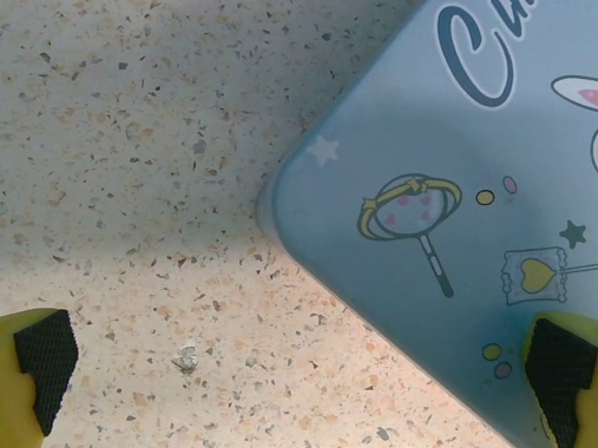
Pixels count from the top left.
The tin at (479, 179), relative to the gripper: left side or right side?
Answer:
Going by the photo, right.
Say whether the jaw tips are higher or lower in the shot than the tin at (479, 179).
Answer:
In the shot, the jaw tips appear lower than the tin at (479, 179).
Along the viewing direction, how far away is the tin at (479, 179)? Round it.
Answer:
Its depth is about 9 cm.
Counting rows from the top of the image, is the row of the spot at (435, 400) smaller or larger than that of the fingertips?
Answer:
The row number is larger for the spot at (435, 400).
